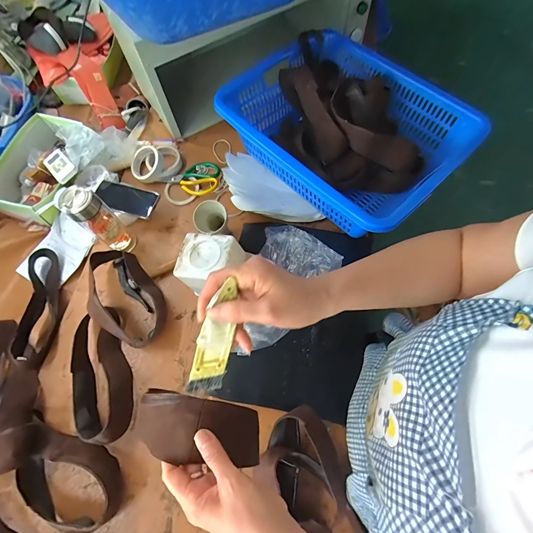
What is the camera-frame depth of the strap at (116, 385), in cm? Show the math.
Edge pixels: (87, 315), (96, 443)
True size across the view ≈ 27.2 cm
Apparent size = √((96 − 87)² + (443 − 315)²) = 128 px
Focal length ≈ 300 px
Distance from the camera = focal length × true size / apparent size = 300 × 27.2 / 128 = 63.8 cm
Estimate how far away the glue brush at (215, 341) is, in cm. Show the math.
Edge pixels: (232, 277), (202, 390)
True size across the view ≈ 12.1 cm
Apparent size = √((232 − 202)² + (390 − 277)²) = 117 px
Distance from the camera = focal length × true size / apparent size = 300 × 12.1 / 117 = 31.0 cm
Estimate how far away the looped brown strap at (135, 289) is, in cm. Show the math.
Edge pixels: (130, 253), (130, 346)
True size across the view ≈ 21.3 cm
Apparent size = 346 − 253 = 93 px
Distance from the camera = focal length × true size / apparent size = 300 × 21.3 / 93 = 68.7 cm
